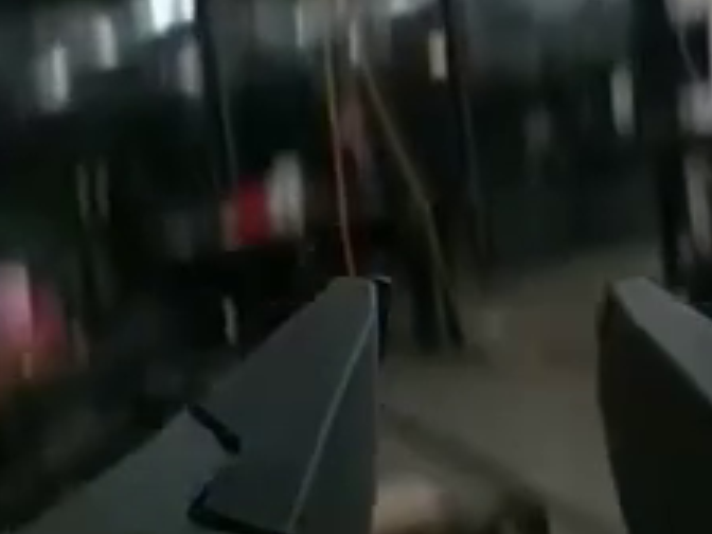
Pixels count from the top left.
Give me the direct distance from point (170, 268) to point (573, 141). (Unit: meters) 1.84 metres
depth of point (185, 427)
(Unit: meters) 0.07 metres
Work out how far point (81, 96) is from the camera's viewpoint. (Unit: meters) 4.16 metres
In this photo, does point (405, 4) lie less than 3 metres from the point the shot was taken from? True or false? false
